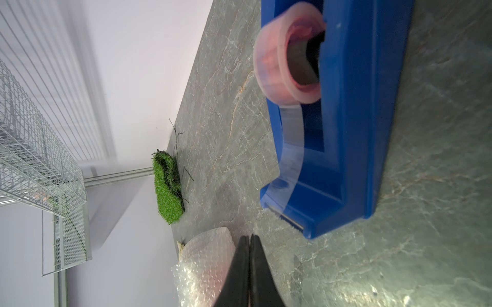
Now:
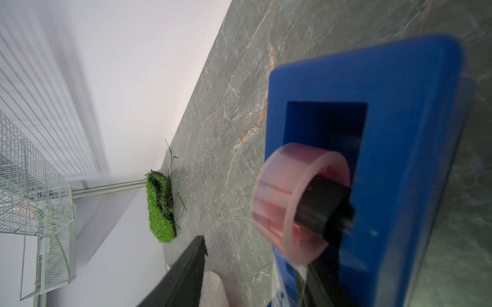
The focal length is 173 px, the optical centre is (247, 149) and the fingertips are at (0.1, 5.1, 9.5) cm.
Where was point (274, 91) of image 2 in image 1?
out of view
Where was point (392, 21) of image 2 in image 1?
out of view
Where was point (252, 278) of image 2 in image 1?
[258, 212]
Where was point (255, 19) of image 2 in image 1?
out of view
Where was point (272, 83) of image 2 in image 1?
out of view
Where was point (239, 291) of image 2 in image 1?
[247, 230]
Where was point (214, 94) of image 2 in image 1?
[215, 54]
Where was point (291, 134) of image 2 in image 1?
[279, 10]
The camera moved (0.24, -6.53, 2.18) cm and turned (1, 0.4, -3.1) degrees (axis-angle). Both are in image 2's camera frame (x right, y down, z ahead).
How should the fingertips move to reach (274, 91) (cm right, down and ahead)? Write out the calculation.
Same point in image 1: out of view, so can't triangulate
Depth by eye ≈ 7.5 cm
Right of the camera = (x − centre x) × depth / focal length = (274 − 247) × 7.5 / 173 = 1.2 cm
Down from the camera = (y − centre y) × depth / focal length = (91 − 149) × 7.5 / 173 = -2.5 cm
Offset = (right, down, depth) − fingertips = (1.2, -2.5, 7.5) − (0.1, 5.1, 9.5) = (1.1, -7.6, -2.0) cm
Between the fingers? no
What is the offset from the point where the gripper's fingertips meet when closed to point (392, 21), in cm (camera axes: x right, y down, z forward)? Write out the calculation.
Same point in image 1: out of view, so can't triangulate
Depth by eye ≈ 9.3 cm
Right of the camera ≈ 7.9 cm
Down from the camera ≈ -6.4 cm
Offset = (right, down, depth) − fingertips = (7.9, -6.4, 9.3) − (0.1, 5.1, 9.5) = (7.8, -11.5, -0.2) cm
Between the fingers? no
